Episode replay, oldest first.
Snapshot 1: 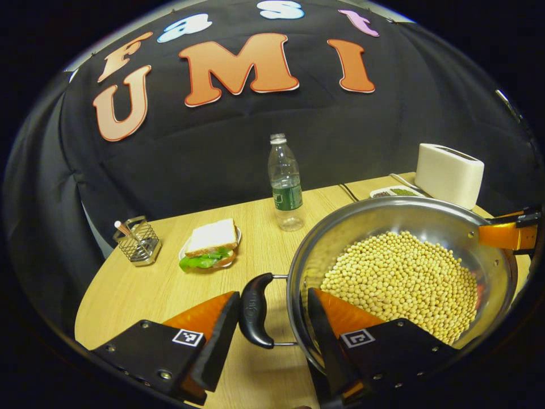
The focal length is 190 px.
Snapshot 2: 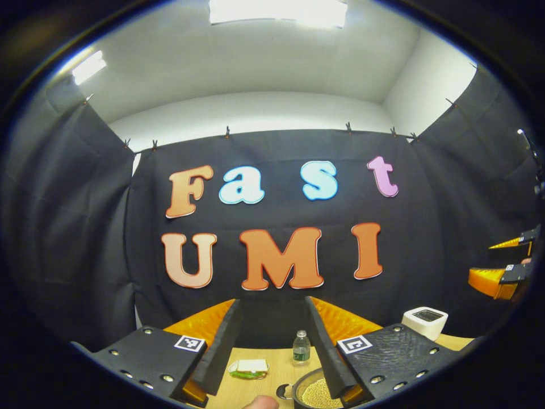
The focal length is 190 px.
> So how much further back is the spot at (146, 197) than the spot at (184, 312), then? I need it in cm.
~20.0 centimeters
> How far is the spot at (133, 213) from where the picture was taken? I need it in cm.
~81.2 centimeters
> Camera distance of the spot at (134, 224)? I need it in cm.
~79.3 centimeters
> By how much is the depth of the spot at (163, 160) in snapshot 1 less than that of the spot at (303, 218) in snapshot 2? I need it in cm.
24.5 centimeters
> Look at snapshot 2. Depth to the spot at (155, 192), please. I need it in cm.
~90.8 centimeters
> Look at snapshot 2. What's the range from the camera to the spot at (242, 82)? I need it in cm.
~196.6 centimeters
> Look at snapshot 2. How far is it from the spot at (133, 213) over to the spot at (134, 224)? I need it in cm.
~7.1 centimeters
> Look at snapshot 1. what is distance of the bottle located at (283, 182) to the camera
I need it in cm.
~32.9 centimeters
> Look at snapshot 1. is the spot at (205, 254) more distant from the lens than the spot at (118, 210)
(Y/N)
N
